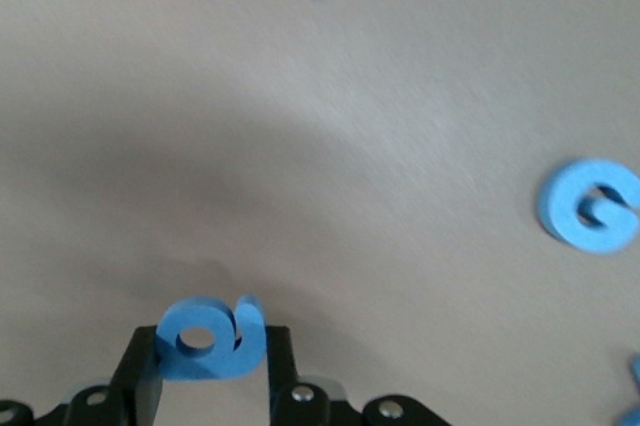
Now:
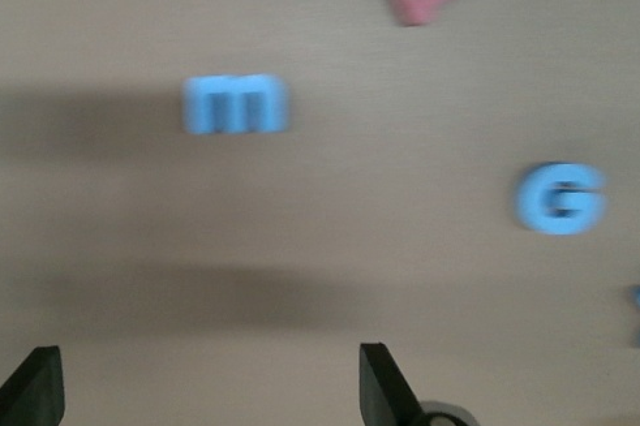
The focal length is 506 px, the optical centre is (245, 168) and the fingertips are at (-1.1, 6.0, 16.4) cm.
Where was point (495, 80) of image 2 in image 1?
[573, 37]
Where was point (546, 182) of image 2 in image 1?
[585, 180]
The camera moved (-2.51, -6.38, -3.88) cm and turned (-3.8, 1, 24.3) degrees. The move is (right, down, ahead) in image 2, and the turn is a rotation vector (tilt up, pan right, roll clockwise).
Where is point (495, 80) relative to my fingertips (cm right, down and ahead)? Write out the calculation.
Same point in image 1: (573, 37)
Lens distortion: small
With the camera's turn undone = (573, 37) rotated by (3.8, -1, -24.3) degrees = (479, -122)
Parallax in y = -122 − 80 = -202 px
Pixels from centre = -122 − 168 = -290 px
Depth = (focal length × move down − pixels from centre × move ahead) ÷ parallax = (506 × (-6.38) − (-290) × (-3.88)) ÷ (-202) = (-3228.28 − 1125.2) ÷ (-202) = -4353.48 ÷ (-202) = 21.6 cm
Right of the camera = (x − centre x) × depth ÷ focal length = (495 − 245) × 21.6 ÷ 506 = 10.7 cm
Down from the camera = (y − centre y) × depth ÷ focal length = (80 − 168) × 21.6 ÷ 506 = -3.8 cm
Offset = (right, down, depth) − fingertips = (10.7, -3.8, 21.6) − (-1.1, 6.0, 16.4) = (11.8, -9.8, 5.2) cm
Would the fingertips close on that exact spot? no
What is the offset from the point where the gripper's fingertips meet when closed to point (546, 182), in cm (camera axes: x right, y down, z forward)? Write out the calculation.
Same point in image 1: (585, 180)
Lens distortion: small
With the camera's turn undone = (585, 180) rotated by (3.8, -1, -24.3) degrees = (544, 8)
Parallax in y = 8 − 182 = -174 px
Pixels from centre = 8 − 168 = -160 px
Depth = (focal length × move down − pixels from centre × move ahead) ÷ parallax = (506 × (-6.38) − (-160) × (-3.88)) ÷ (-174) = (-3228.28 − 620.8) ÷ (-174) = -3849.08 ÷ (-174) = 22.1 cm
Right of the camera ≈ 13.3 cm
Down from the camera ≈ 0.6 cm
Offset = (right, down, depth) − fingertips = (13.3, 0.6, 22.1) − (-1.1, 6.0, 16.4) = (14.4, -5.4, 5.7) cm
Would the fingertips close on that exact spot? no
